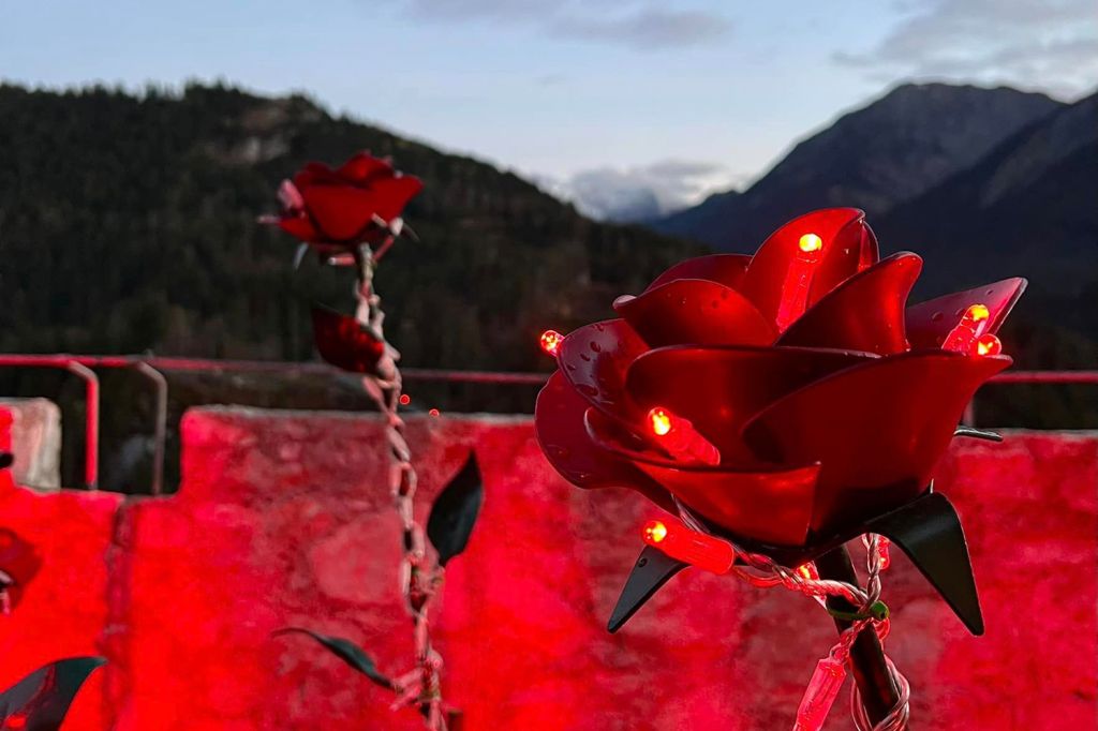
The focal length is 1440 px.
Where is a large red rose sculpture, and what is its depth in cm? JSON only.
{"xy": [773, 383], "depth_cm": 37.1}
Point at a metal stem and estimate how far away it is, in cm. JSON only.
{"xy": [864, 642], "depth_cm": 39.2}
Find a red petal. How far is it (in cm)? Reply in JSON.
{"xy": [871, 430], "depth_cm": 37.0}
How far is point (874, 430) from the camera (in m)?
0.370
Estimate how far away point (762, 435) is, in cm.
37.9
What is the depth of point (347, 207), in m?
0.587
